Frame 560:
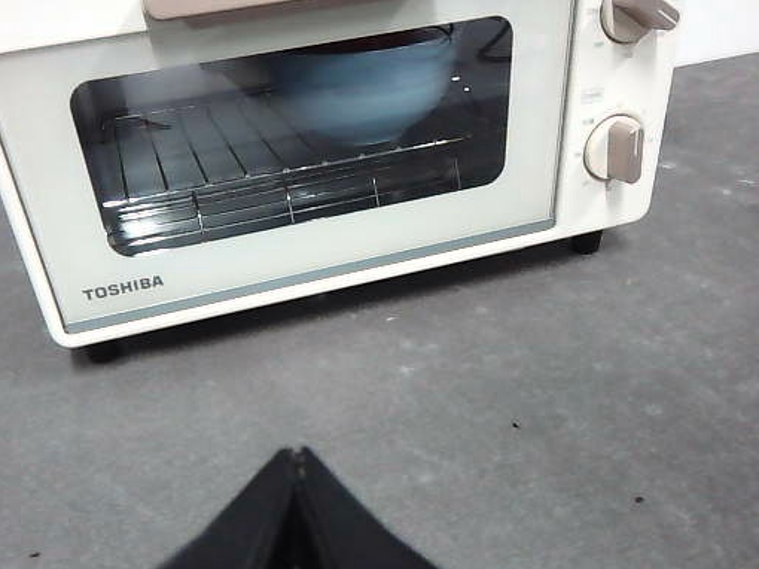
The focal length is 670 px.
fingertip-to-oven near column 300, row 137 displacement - 0 centimeters to the right; 4 centimeters up; 26 centimeters forward.
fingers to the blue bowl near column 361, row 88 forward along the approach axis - 26 centimeters.
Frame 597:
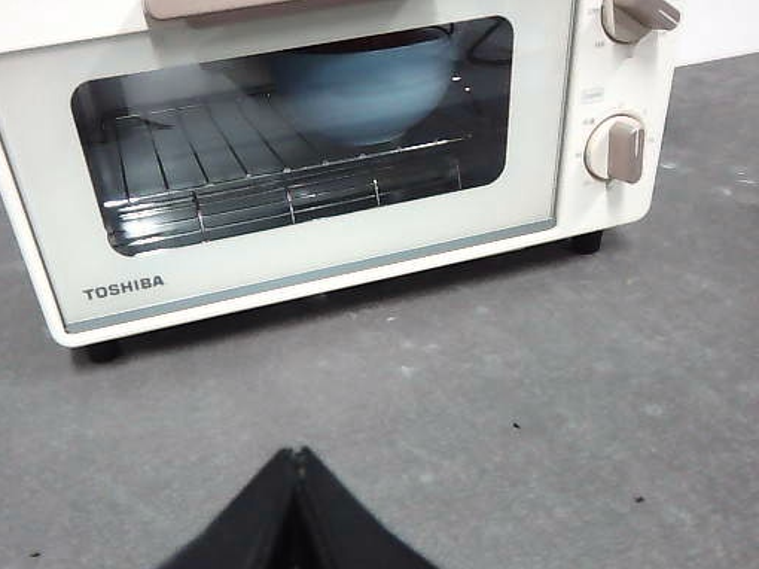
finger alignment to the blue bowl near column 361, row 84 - 3 centimeters to the right; 7 centimeters up.
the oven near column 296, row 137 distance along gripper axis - 26 centimeters.
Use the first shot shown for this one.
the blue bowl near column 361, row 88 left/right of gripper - Right.
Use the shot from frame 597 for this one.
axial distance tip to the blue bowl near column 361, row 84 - 26 centimeters.
